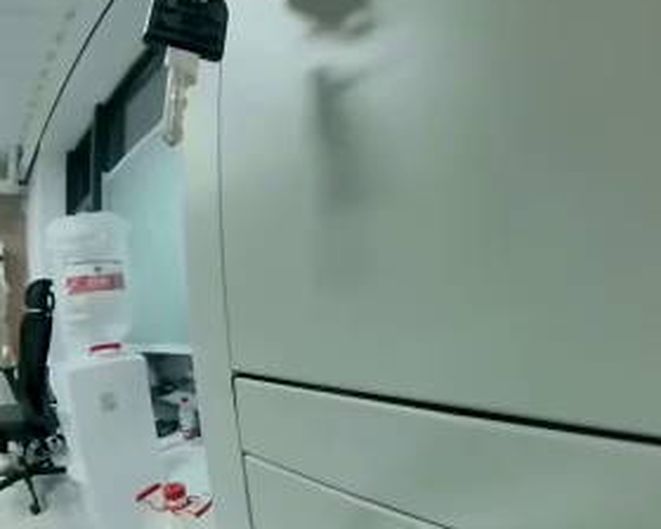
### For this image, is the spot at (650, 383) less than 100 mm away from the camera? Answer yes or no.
Yes

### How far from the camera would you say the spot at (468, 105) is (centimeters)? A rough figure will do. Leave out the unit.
8

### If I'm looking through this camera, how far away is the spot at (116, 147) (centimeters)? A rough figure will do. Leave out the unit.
259

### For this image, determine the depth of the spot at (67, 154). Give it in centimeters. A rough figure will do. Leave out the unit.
325

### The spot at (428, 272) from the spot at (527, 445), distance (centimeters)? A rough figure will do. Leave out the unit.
5

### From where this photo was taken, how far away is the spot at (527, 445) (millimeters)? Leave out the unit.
73

